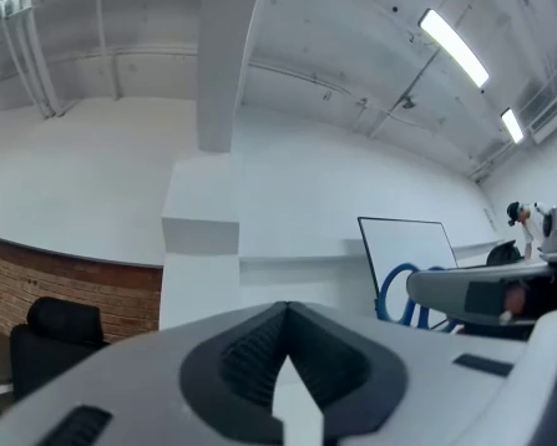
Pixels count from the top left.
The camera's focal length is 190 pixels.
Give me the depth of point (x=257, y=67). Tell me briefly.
It's roughly 147 centimeters from the lens.

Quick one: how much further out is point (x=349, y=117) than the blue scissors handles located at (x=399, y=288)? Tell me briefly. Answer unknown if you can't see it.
My estimate is 91 centimeters.

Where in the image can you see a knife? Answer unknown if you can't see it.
unknown

